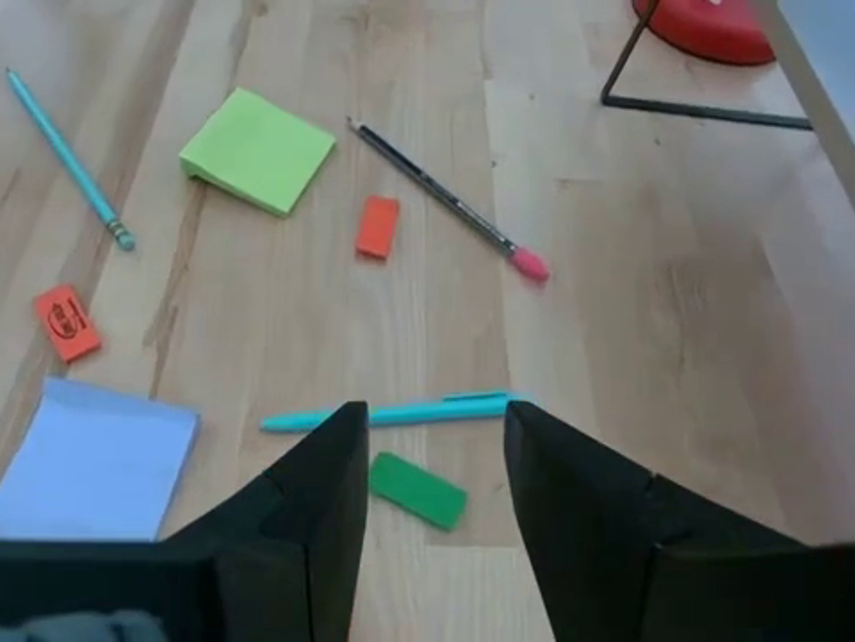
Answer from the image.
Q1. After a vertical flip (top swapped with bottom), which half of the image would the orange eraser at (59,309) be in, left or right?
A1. left

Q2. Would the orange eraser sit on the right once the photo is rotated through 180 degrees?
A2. yes

